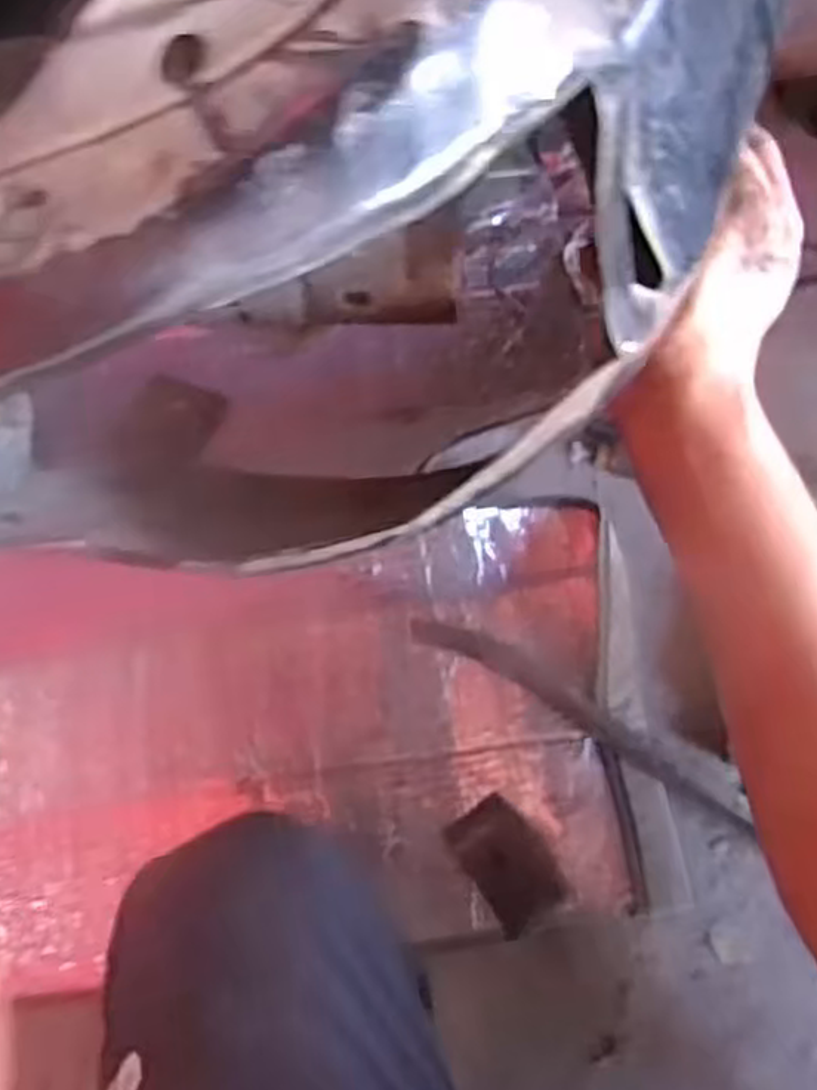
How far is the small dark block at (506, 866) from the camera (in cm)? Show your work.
Opposite edges: (471, 807), (547, 921)
True size ~ 10.4 cm
Size in the image = sqrt((547 - 471)**2 + (921 - 807)**2) = 137 px
Focal length ~ 1080 px
Distance from the camera = focal length * true size / size in the image = 1080 * 10.4 / 137 = 82.0 cm
